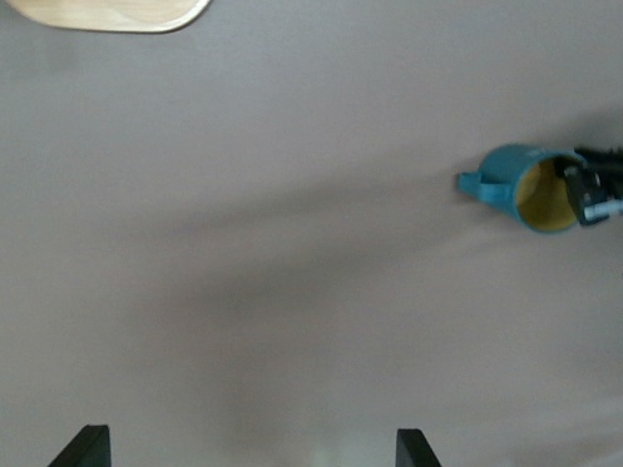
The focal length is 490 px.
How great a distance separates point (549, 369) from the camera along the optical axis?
64.7 cm

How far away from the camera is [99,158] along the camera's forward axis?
51.2 centimetres

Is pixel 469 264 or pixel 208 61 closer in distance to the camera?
pixel 208 61

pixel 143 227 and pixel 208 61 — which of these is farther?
pixel 143 227

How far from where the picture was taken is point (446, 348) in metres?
0.62

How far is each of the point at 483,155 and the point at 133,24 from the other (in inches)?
15.45

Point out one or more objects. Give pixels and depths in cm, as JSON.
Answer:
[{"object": "table", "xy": [257, 298], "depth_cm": 57.7}, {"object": "cup", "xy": [534, 185], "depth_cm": 53.9}]

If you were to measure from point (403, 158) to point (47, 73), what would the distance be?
15.06 inches

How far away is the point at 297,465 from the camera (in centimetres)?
65.6

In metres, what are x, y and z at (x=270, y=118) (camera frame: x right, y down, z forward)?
(-0.044, -0.122, 0.519)

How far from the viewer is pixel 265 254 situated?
1.843ft

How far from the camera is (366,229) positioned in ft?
1.85

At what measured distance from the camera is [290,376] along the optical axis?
0.61 metres

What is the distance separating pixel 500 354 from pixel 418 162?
281 mm

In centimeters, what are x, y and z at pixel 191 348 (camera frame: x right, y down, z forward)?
(-14.9, 14.3, 58.8)

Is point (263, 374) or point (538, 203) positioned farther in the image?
point (263, 374)

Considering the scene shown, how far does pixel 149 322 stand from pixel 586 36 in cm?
57.5

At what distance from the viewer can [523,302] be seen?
2.010 ft
